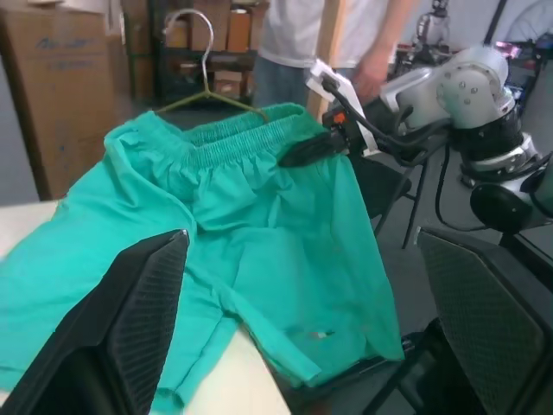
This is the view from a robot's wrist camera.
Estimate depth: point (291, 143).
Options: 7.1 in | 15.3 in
15.3 in
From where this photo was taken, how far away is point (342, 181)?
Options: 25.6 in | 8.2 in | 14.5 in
14.5 in
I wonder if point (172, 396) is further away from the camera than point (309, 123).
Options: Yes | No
No
